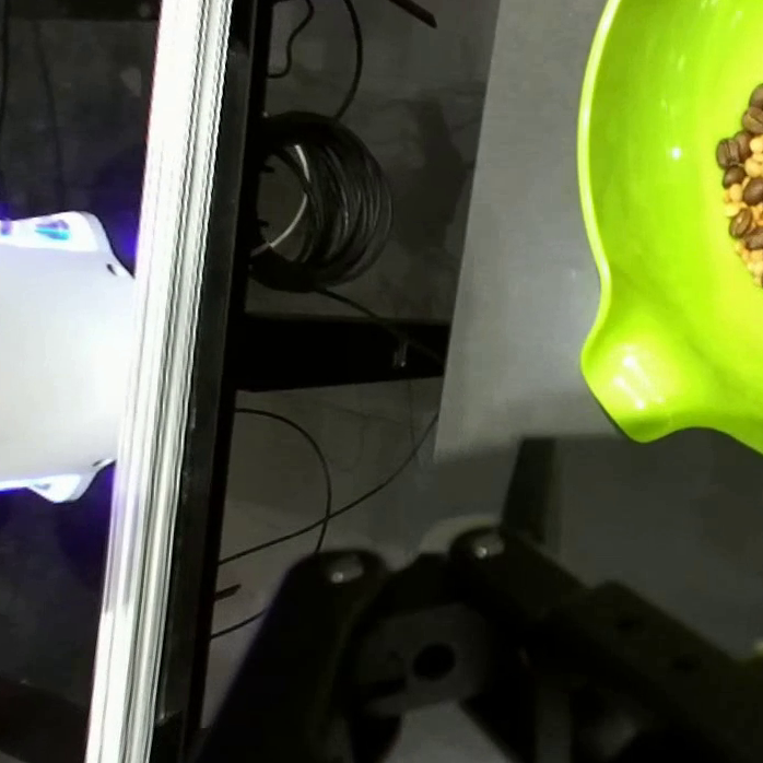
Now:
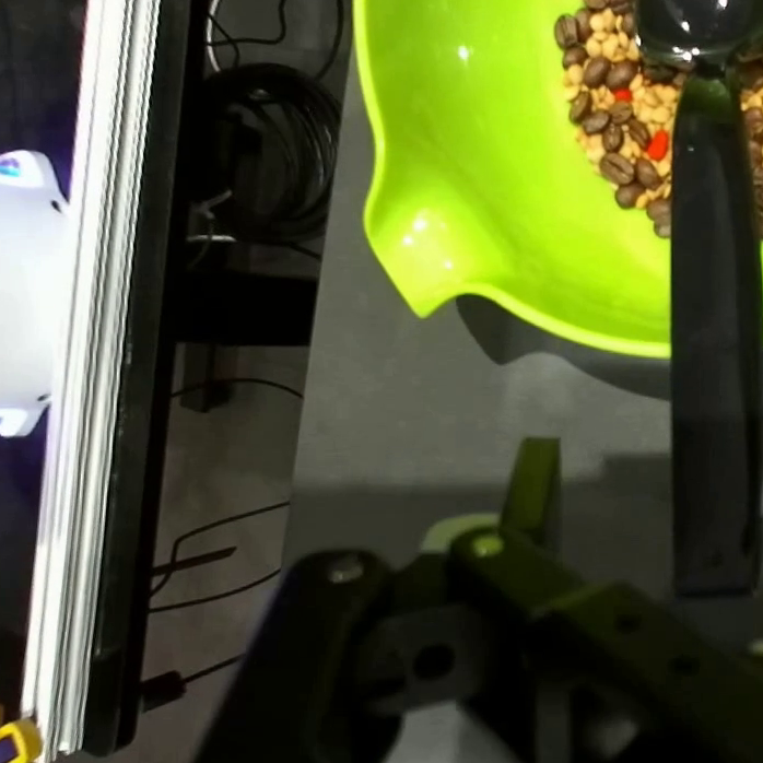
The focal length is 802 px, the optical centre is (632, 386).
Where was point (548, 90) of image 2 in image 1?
[709, 206]
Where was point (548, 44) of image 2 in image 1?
[709, 165]
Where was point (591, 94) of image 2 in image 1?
[752, 211]
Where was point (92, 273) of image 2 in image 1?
[160, 341]
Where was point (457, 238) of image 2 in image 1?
[667, 367]
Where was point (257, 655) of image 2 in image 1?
on the gripper
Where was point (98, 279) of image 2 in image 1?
[165, 346]
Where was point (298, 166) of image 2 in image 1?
[326, 211]
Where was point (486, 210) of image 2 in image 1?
[682, 334]
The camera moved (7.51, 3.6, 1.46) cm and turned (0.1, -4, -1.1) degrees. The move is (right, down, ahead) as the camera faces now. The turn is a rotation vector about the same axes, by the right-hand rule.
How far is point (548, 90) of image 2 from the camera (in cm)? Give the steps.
Same point in image 1: (709, 206)
Lens distortion: small
With the camera's turn undone = (709, 206) rotated by (-0.1, 4, 1.1) degrees = (769, 208)
Disparity in x = 769 − 548 = 221 px
Pixels from centre = 769 − 632 = 137 px
Depth = (focal length × move right − pixels from centre × move ahead) ÷ disparity = (802 × 7.51 − 137 × 1.46) ÷ 221 = (6023.02 − 200.02) ÷ 221 = 5823 ÷ 221 = 26.3 cm
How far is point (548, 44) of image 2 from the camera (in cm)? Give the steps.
Same point in image 1: (709, 165)
Lens distortion: small
With the camera's turn undone = (709, 165) rotated by (-0.1, 4, 1.1) degrees = (770, 167)
Disparity in x = 770 − 548 = 222 px
Pixels from centre = 770 − 632 = 138 px
Depth = (focal length × move right − pixels from centre × move ahead) ÷ disparity = (802 × 7.51 − 138 × 1.46) ÷ 222 = (6023.02 − 201.48) ÷ 222 = 5821.54 ÷ 222 = 26.2 cm
